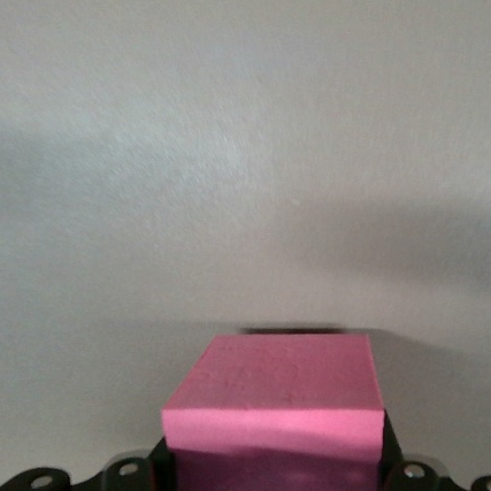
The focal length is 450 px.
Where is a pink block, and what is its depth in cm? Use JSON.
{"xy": [275, 417], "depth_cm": 12.2}
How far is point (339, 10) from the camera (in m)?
0.173
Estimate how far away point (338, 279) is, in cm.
19.0
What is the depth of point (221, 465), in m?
0.125
